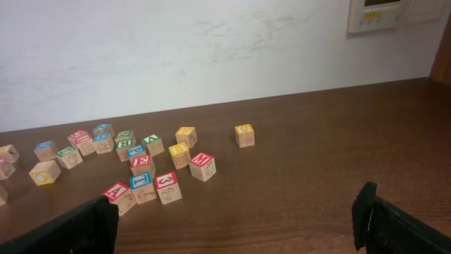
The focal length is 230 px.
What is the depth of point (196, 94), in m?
0.616
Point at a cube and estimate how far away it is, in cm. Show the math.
Location: (143, 189)
Opposite edges: (138, 175), (146, 201)
Apparent span = √((146 − 138)² + (201 − 175)²) = 27 px
Real span ≈ 4.1 cm
Distance = focal length × real span ÷ apparent span = 230 × 4.1 ÷ 27 = 34.9 cm
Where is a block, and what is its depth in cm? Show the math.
Location: (166, 184)
Opposite edges: (163, 175), (171, 201)
Apparent span = √((171 − 163)² + (201 − 175)²) = 27 px
Real span ≈ 4.0 cm
Distance = focal length × real span ÷ apparent span = 230 × 4.0 ÷ 27 = 34.1 cm
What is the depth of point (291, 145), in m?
0.420
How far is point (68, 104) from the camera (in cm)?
61.5
